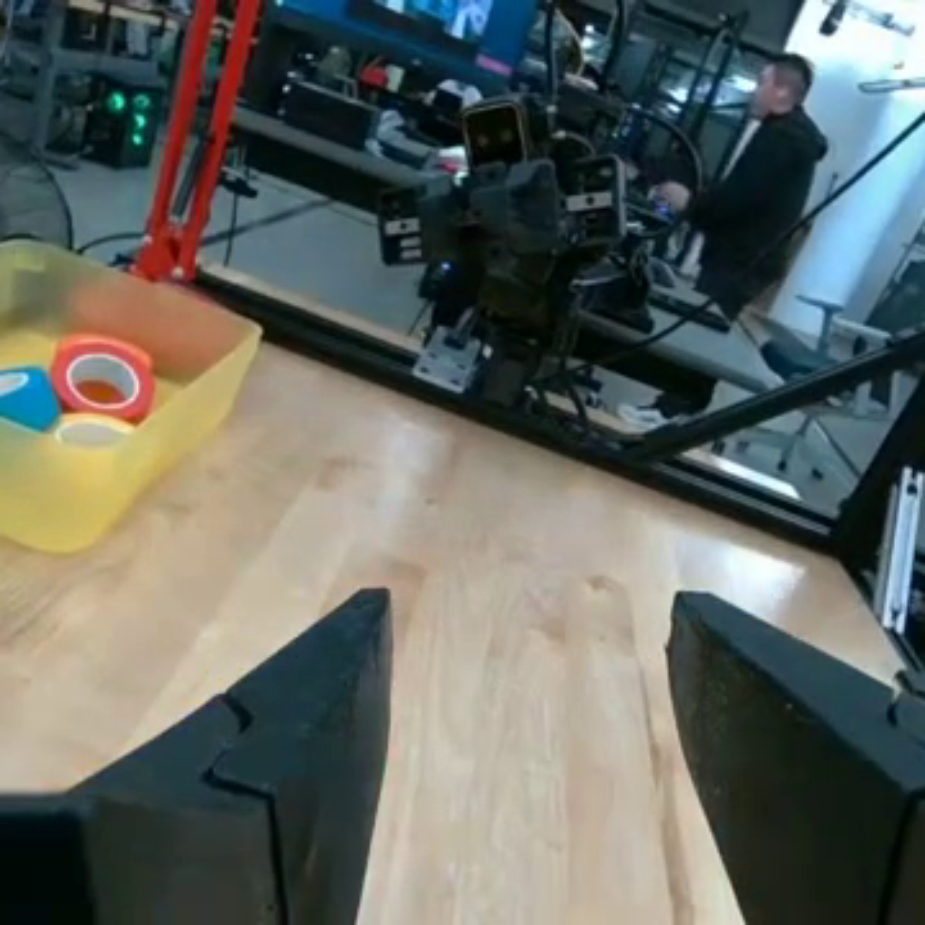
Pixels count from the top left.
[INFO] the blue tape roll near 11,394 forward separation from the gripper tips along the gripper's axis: 33.1 cm
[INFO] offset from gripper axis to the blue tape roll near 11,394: 24.4 cm left, 5.6 cm down
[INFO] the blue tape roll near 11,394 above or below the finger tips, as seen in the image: above
